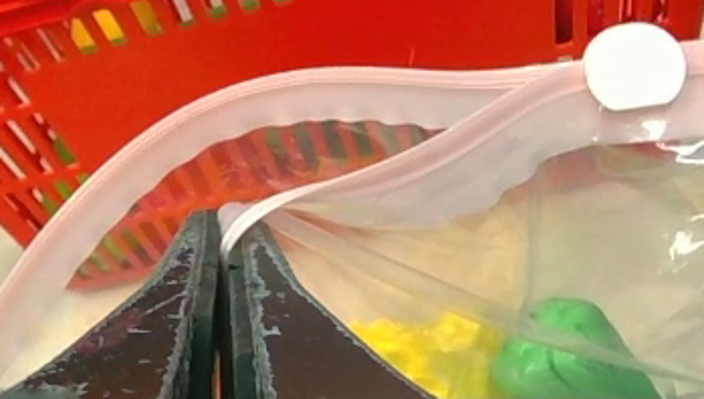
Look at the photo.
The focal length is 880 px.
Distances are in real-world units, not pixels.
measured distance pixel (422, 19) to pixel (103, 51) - 5.9 inches
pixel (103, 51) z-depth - 15.7 inches
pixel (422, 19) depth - 16.1 inches
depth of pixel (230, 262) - 4.8 inches
